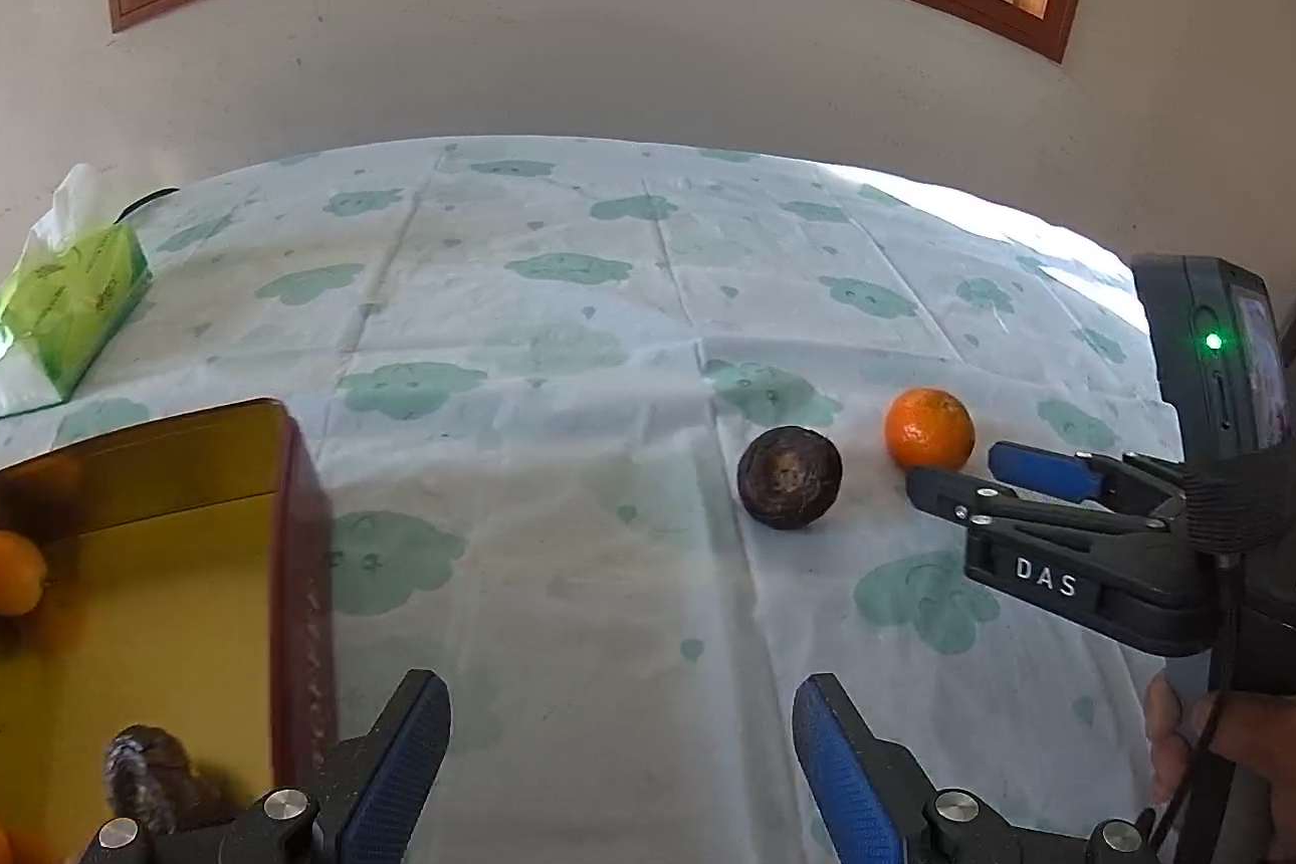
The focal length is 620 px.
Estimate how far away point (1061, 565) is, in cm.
13.5
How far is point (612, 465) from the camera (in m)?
0.239
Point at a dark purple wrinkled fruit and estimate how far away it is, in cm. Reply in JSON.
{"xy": [792, 469], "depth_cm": 21.5}
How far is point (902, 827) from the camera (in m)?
0.069
